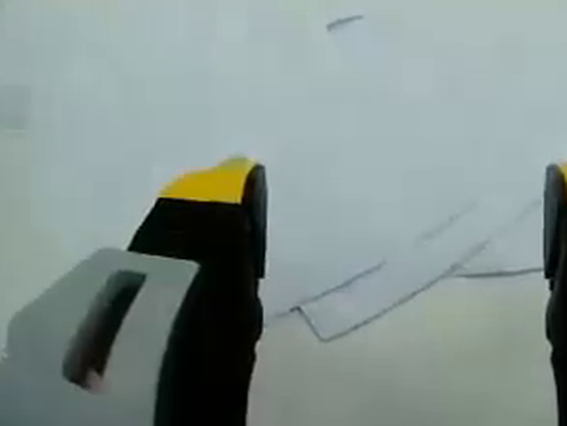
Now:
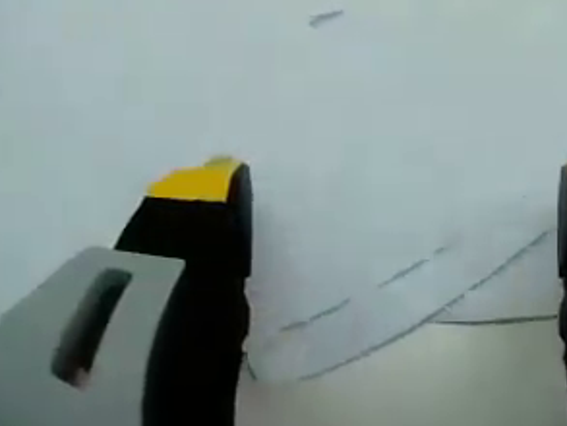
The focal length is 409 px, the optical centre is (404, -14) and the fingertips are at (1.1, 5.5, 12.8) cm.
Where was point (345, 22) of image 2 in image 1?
[353, 26]
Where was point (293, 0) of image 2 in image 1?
[301, 6]
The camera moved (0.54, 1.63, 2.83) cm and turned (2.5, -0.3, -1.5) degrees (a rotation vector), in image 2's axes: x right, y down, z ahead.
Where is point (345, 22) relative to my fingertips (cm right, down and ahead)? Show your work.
Same point in image 1: (353, 26)
Lens distortion: small
With the camera's turn undone = (353, 26) rotated by (-2.5, 0.3, 1.5) degrees = (354, 43)
Disparity in y = 43 - 22 = 21 px
Pixels from centre = 43 - (-14) = 57 px
Depth = (focal length × move down - pixels from centre × move ahead) / disparity = (409 × 1.63 - 57 × 2.83) / 21 = (666.67 - 161.31) / 21 = 505.36 / 21 = 24.1 cm
Right of the camera = (x - centre x) × depth / focal length = (345 - 404) × 24.1 / 409 = -3.5 cm
Down from the camera = (y - centre y) × depth / focal length = (22 - (-14)) × 24.1 / 409 = 2.1 cm
From the fingertips = (right, down, depth) - fingertips = (-3.5, 2.1, 24.1) - (1.1, 5.5, 12.8) = (-4.6, -3.4, 11.3) cm
Is that point where the fingertips would close? no
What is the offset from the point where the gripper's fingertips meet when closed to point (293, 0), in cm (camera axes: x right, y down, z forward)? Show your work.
Same point in image 1: (301, 6)
Lens distortion: small
With the camera's turn undone = (301, 6) rotated by (-2.5, 0.3, 1.5) degrees = (302, 21)
Disparity in y = 21 - 0 = 21 px
Pixels from centre = 21 - (-14) = 35 px
Depth = (focal length × move down - pixels from centre × move ahead) / disparity = (409 × 1.63 - 35 × 2.83) / 21 = (666.67 - 99.05) / 21 = 567.62 / 21 = 27.0 cm
Right of the camera ≈ -7.5 cm
Down from the camera ≈ 1.0 cm
From the fingertips = (right, down, depth) - fingertips = (-7.5, 1.0, 27.0) - (1.1, 5.5, 12.8) = (-8.6, -4.5, 14.2) cm
Is that point where the fingertips would close? no
